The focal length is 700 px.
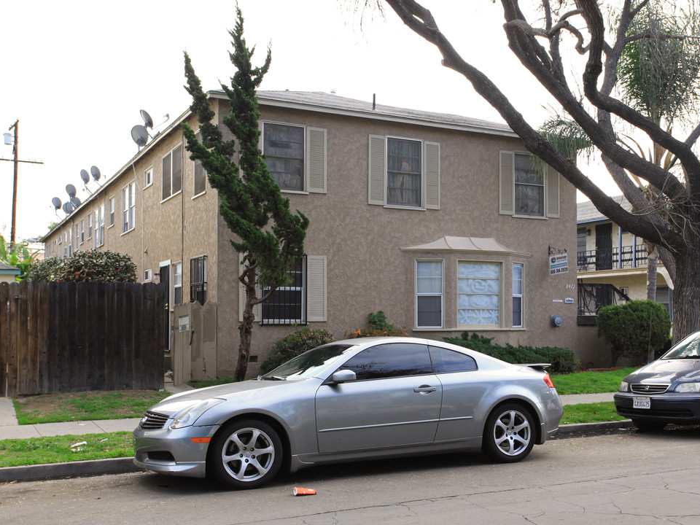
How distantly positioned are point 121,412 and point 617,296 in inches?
611

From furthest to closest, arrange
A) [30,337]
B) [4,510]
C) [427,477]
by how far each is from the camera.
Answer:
[30,337]
[427,477]
[4,510]

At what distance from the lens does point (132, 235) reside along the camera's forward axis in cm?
2205

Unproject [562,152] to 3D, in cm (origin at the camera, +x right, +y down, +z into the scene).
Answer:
(531, -276, 1739)

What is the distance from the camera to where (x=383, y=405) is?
7.09 metres

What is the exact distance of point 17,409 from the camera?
10.8 m

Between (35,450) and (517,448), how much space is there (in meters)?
5.44

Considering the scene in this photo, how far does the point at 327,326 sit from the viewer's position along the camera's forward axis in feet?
50.5

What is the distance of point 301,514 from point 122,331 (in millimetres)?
8032

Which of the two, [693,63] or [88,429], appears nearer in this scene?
[88,429]

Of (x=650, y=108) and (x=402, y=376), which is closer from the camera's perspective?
(x=402, y=376)

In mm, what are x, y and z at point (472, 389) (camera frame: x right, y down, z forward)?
(1333, 1380, 7553)

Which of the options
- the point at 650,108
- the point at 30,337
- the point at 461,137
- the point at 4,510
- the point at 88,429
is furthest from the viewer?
the point at 461,137

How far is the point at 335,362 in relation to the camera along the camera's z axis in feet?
23.9

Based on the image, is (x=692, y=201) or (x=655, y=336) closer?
(x=692, y=201)

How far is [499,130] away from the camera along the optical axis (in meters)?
17.2

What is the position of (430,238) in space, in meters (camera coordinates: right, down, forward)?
(1.93, -0.58, 16.65)

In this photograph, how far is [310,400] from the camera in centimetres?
683

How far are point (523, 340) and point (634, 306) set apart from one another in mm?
3035

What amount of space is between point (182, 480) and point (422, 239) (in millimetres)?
10489

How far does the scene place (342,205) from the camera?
15781 mm

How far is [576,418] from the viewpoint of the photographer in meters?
10.3

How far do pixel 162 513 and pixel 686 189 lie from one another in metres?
11.2
